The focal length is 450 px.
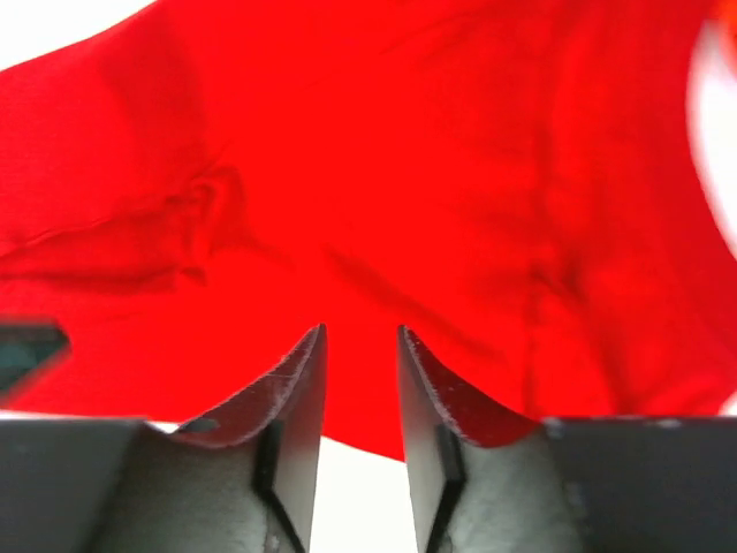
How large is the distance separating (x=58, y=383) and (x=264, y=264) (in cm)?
20.0

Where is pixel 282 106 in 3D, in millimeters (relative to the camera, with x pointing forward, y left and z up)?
(225, 42, 86)

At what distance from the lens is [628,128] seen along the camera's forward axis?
0.180m

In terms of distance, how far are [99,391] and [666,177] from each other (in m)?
0.353

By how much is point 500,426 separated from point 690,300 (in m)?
0.156

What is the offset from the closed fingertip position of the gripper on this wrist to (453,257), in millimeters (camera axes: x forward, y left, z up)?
(62, -43, 30)

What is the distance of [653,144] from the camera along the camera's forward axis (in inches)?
7.04

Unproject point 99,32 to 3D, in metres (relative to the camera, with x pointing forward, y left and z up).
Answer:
(0.264, 0.158, 0.145)

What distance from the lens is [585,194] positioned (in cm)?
18.8

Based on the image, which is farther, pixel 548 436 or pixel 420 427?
pixel 420 427

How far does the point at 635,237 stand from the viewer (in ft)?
0.601

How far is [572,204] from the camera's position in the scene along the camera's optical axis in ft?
0.621

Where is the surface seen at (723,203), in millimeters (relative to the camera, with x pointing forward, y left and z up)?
(177, -142, 29)

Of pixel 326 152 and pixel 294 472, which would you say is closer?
pixel 294 472

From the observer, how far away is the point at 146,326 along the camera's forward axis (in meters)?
0.283

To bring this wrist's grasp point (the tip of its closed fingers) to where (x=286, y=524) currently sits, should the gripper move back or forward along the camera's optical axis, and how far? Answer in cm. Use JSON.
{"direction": "back", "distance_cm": 7.6}

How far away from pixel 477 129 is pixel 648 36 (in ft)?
0.234

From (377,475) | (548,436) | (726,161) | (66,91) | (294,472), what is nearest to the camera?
(548,436)

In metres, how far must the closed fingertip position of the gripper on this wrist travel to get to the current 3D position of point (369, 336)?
0.083

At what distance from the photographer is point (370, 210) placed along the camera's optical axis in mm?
220

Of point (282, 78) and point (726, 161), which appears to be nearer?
point (726, 161)

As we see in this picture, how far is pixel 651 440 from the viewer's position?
0.107 feet

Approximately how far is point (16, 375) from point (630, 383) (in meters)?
0.257

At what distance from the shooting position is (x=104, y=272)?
289 millimetres

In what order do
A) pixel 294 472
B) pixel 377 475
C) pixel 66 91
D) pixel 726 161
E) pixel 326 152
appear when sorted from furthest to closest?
pixel 66 91
pixel 377 475
pixel 326 152
pixel 726 161
pixel 294 472

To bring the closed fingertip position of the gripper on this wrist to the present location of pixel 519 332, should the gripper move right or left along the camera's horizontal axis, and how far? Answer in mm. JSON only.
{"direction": "right", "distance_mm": 72}

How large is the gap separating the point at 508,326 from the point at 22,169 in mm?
330
